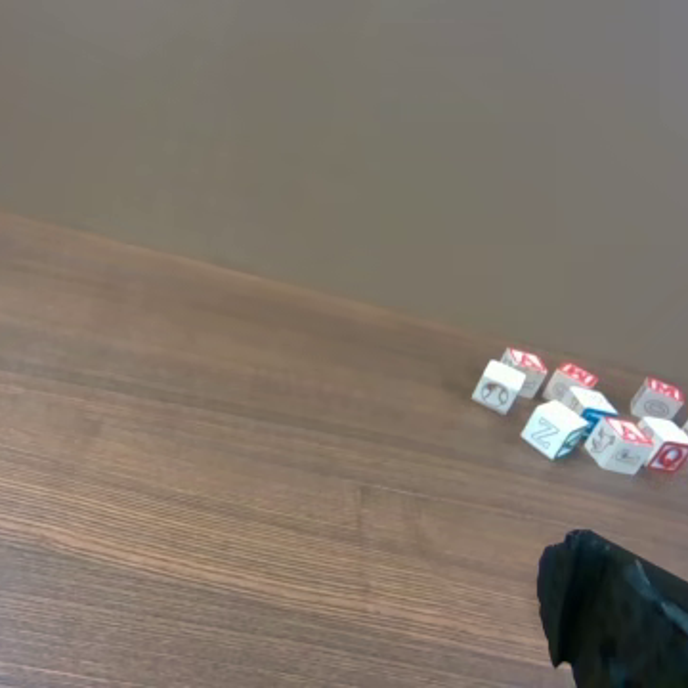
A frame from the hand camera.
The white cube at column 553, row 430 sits 464 millimeters from the camera.
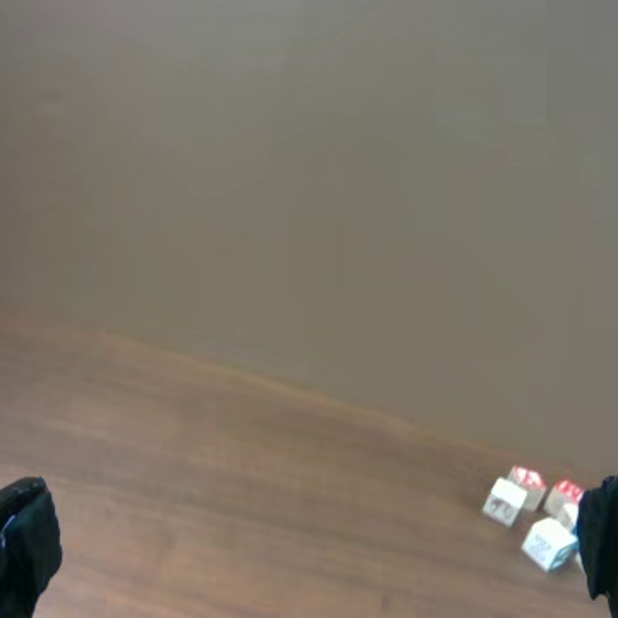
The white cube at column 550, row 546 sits 502 millimeters from the camera.
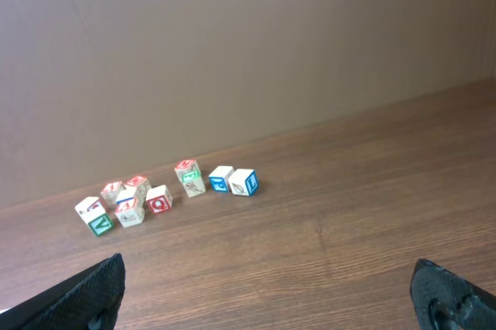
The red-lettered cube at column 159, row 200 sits 462 millimeters from the camera.
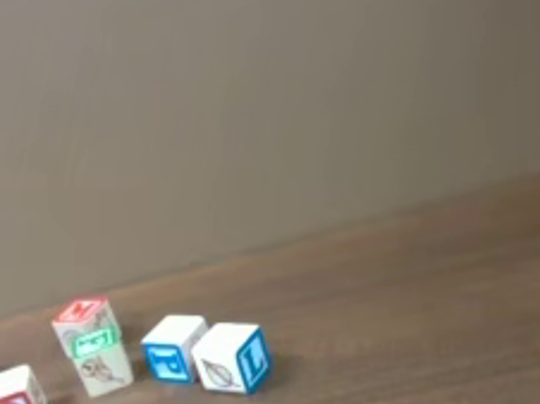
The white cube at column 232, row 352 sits 437 millimeters from the camera.
